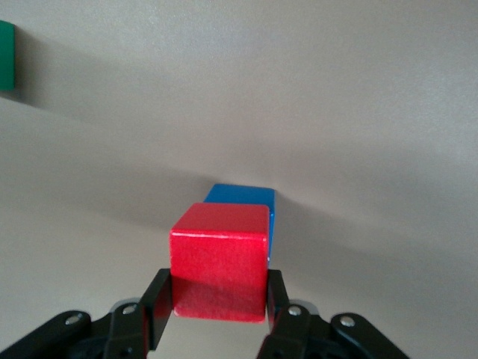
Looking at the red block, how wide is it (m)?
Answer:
0.049 m
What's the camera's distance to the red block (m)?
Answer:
0.146 m
